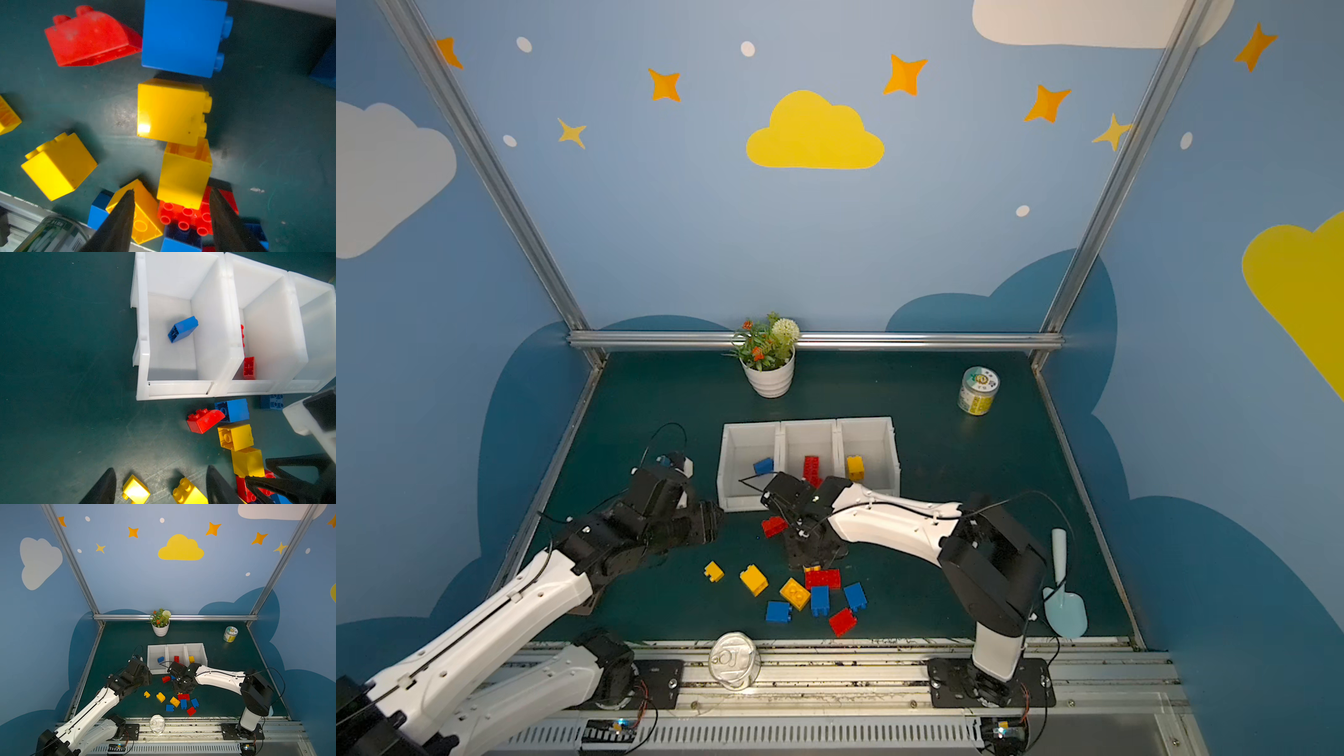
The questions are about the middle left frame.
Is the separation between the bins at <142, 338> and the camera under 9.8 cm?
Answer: no
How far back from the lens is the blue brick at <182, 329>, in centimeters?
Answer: 21.4 cm
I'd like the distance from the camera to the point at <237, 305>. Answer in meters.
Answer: 0.197 m
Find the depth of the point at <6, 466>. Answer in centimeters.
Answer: 15.0 cm
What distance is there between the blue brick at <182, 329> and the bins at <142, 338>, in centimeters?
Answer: 8.6 cm
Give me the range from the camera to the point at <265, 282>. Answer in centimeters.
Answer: 24.9 cm
